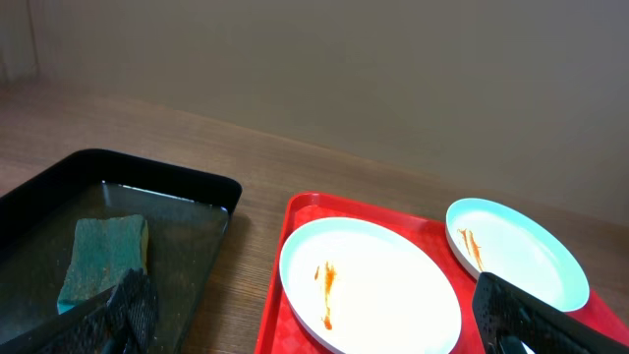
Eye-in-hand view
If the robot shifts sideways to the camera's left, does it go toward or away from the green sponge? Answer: Toward
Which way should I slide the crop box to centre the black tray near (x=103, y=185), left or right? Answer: Left
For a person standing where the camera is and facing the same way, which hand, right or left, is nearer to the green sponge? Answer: Left
